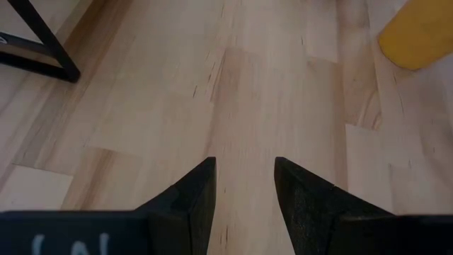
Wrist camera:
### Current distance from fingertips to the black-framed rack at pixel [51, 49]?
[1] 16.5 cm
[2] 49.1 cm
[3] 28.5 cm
1

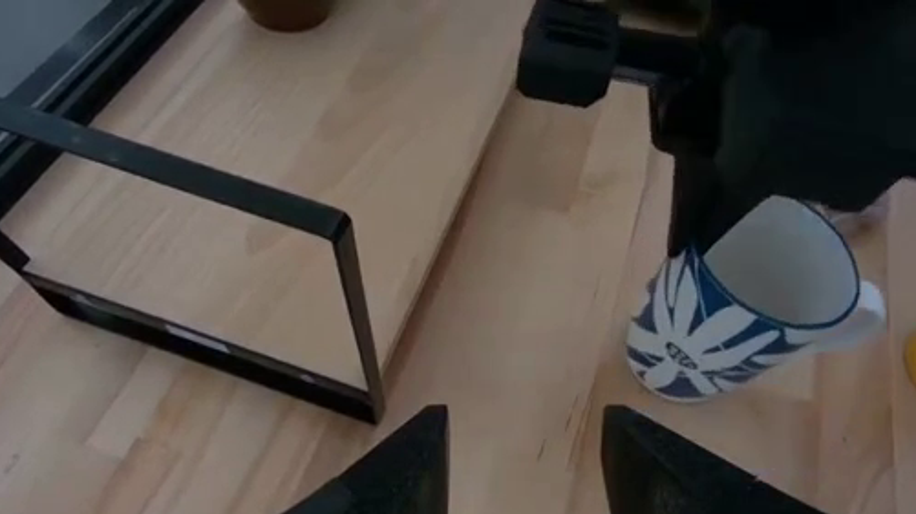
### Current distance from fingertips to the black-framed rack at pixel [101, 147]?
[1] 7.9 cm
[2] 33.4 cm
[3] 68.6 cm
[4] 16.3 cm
4

